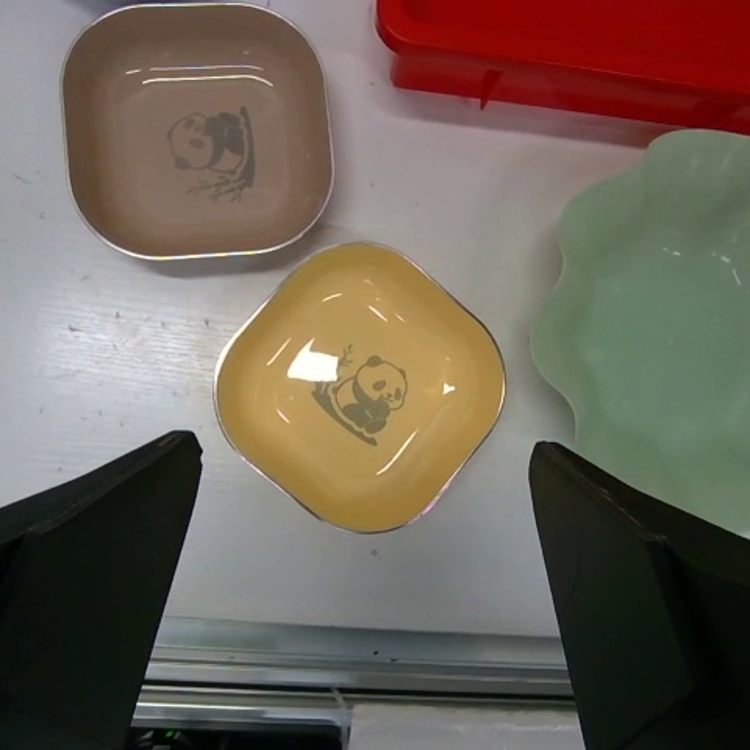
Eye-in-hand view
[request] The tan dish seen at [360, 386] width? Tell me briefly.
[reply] 0.144 meters, roughly.
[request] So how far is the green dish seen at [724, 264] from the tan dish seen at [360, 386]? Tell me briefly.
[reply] Close to 0.257 meters.
